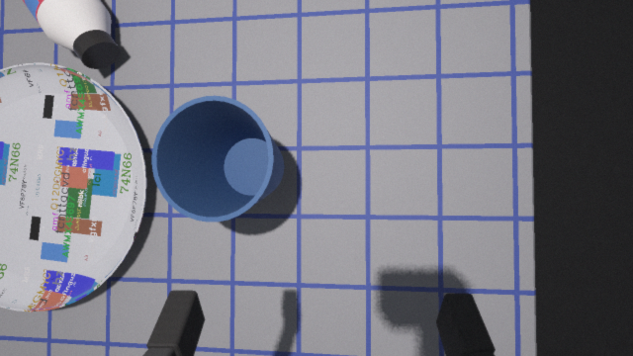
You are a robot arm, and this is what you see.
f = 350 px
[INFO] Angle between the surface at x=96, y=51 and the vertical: 0 deg
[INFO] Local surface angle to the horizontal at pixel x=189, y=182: 82 deg
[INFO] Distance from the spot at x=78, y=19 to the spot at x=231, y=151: 0.15 m
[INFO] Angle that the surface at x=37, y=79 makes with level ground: 32 deg
